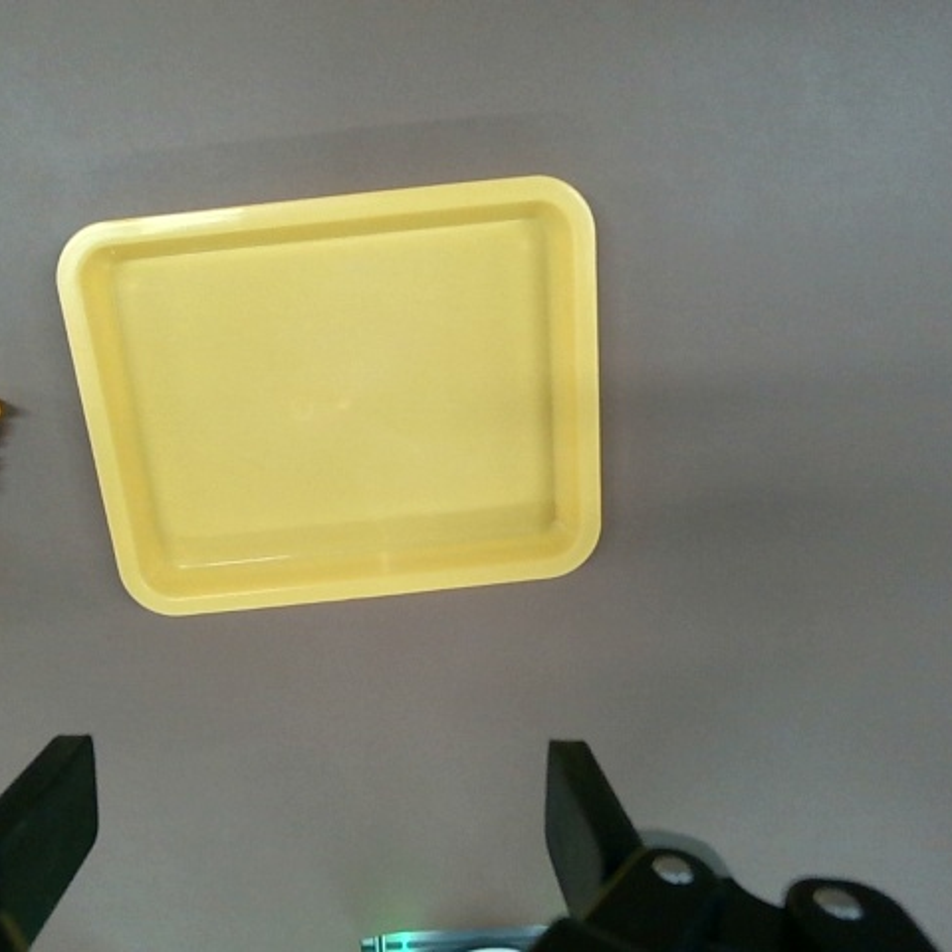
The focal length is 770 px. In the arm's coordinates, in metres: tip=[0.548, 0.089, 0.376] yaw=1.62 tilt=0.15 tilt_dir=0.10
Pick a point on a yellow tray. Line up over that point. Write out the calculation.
Yellow tray: pixel (338, 205)
Going straight down, the gripper lands at: (355, 423)
Offset right in the image ≈ -0.007 m
Offset up in the image ≈ 0.142 m
Image right, in the arm's axes = (cos(yaw), sin(yaw)) = (cos(1.62), sin(1.62)) = (-0.049, 0.999)
Image up, in the arm's axes = (-sin(yaw), cos(yaw)) = (-0.999, -0.049)
Move = offset right × image right + offset up × image up = -0.007 × (-0.049, 0.999) + 0.142 × (-0.999, -0.049) = (-0.142, -0.014) m
Target = tip + move = (0.548, 0.089) + (-0.142, -0.014) = (0.406, 0.075) m
Length of the move = √((-0.142)² + (-0.014)²) = 0.143 m
Lined up already (within 0.02 m)? 0.143 ≥ 0.02, so no
